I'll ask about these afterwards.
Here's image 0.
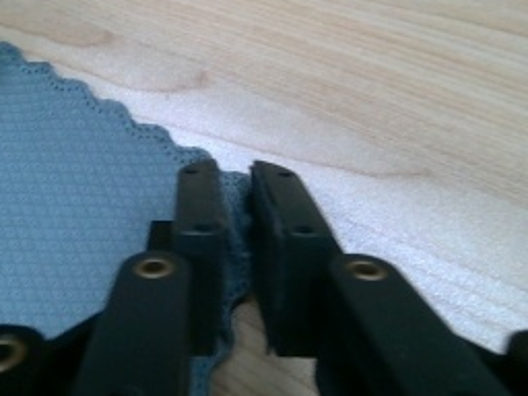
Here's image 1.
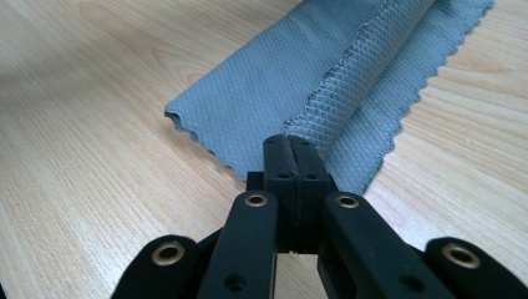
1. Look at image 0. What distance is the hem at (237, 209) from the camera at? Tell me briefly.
Estimated at 99mm.
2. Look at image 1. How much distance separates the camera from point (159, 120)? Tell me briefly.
164mm, roughly.
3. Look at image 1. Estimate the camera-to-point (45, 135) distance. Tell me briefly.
Roughly 165mm.
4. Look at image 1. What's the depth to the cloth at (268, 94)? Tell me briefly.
168mm from the camera.
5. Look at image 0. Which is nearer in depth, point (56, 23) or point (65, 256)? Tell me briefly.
Pretty sure it's point (65, 256).
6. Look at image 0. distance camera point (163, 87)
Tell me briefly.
Roughly 126mm from the viewpoint.
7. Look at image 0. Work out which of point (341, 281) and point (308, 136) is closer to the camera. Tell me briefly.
Going with point (341, 281).
